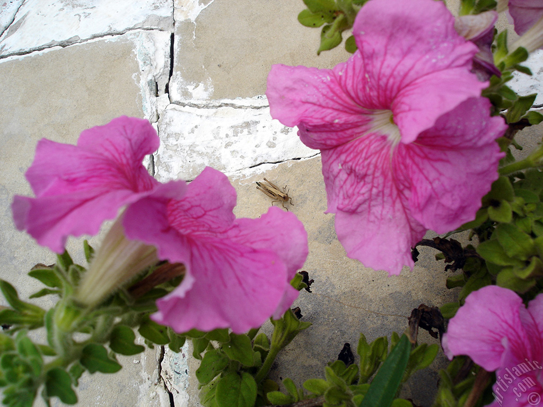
real distance the green leaf near <98, 360> to the grasshopper near <274, 193> (inches) ... 6.6
depth of the pink petunia flower near <162, 230> (inches) ... 7.1
closer to viewer the grasshopper near <274, 193> vs the green leaf near <98, 360> ... green leaf
far object point <119, 288> vs point <37, 38> ... point <37, 38>
measured distance point <245, 155> to the pink petunia flower near <162, 230> (inches) ... 7.2
camera-to-point <210, 107> distance (inches) ... 15.0
point <245, 155> depth (from camera) (inches) ... 14.2
